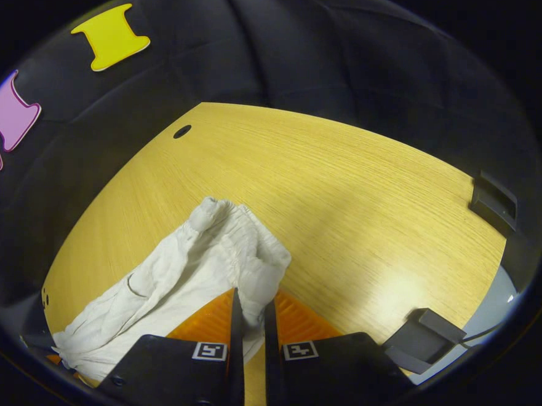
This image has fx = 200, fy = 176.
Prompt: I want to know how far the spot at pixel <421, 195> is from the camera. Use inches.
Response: About 6in.

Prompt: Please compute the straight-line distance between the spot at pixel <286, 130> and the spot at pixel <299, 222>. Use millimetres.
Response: About 181mm.

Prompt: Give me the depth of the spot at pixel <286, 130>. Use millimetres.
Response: About 287mm.

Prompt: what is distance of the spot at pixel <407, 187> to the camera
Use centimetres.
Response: About 16cm.

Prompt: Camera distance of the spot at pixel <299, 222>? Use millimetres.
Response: About 183mm.

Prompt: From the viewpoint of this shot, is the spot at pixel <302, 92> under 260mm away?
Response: Nope.

